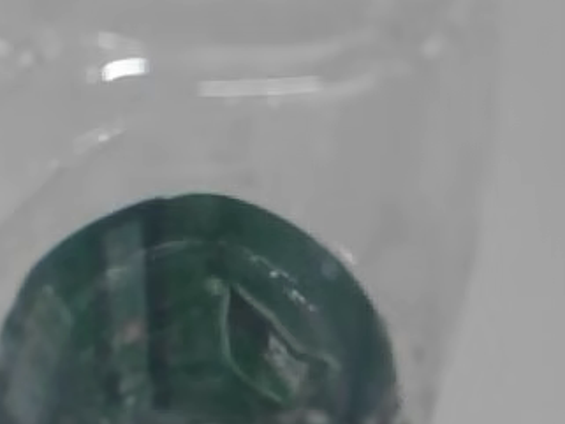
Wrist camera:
Taking depth into account, the spot at column 500, row 421 and the spot at column 507, row 409 are 0.9 cm apart.
The distance from the camera to the spot at column 507, row 409 exceeds that to the spot at column 220, row 46 by 13.2 cm.
The spot at column 509, row 111 lies at roughly 47.1 cm from the camera.
Measured point to point, the spot at column 509, row 111 and the spot at column 220, row 46 are 17.0 cm apart.
Taking depth into account, the spot at column 551, row 162 and the spot at column 71, row 55 are 25.6 cm apart.
